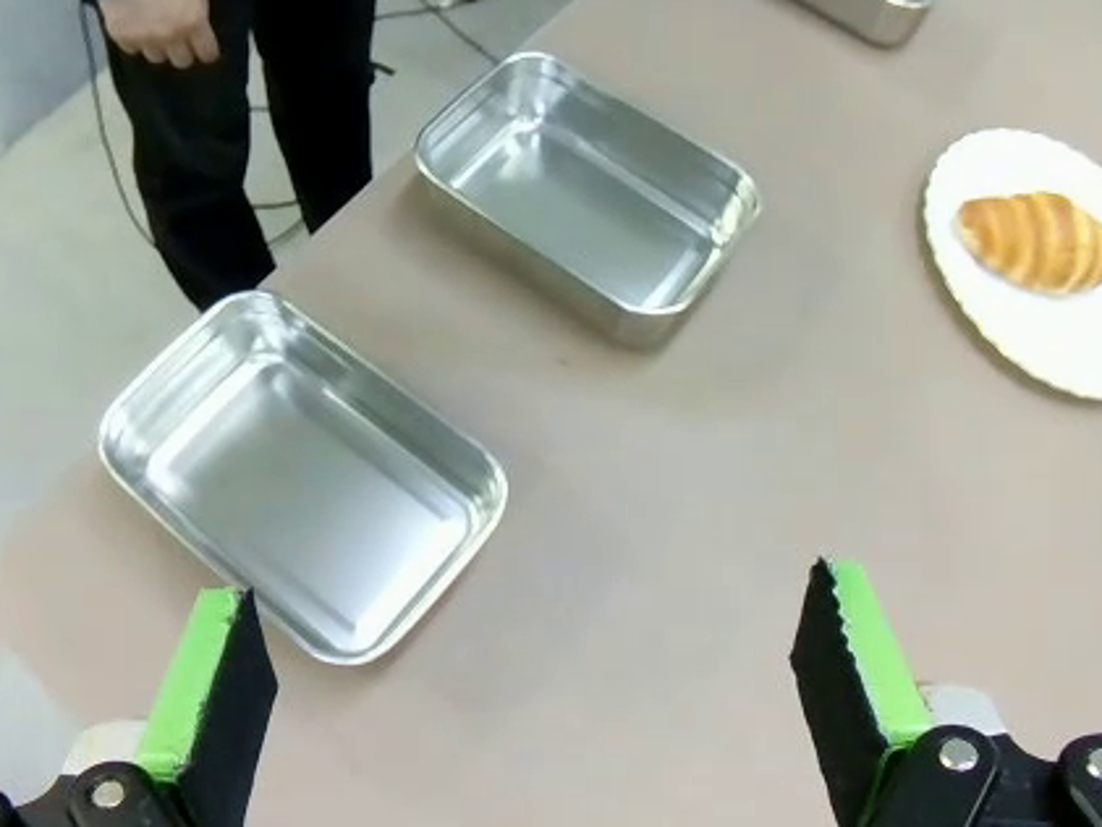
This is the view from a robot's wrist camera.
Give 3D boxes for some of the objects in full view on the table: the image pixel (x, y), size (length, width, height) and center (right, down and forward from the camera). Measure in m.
- rectangular metal tray: [304, 477]; [0.182, 0.128, 0.045]; [-0.127, 0.032, 0.471] m
- rectangular metal tray: [619, 215]; [0.186, 0.140, 0.052]; [0.016, -0.128, 0.558] m

